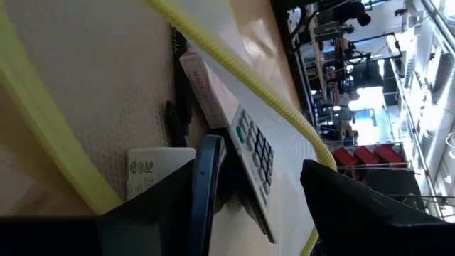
1. Robot, how far forward along the gripper's pointing direction is the calculator at (250, 153) from your fingertips, in cm?
10.0 centimeters
2. Verify: TCP axis passes within 2 centimeters of the calculator at (250, 153). (Y/N)
N
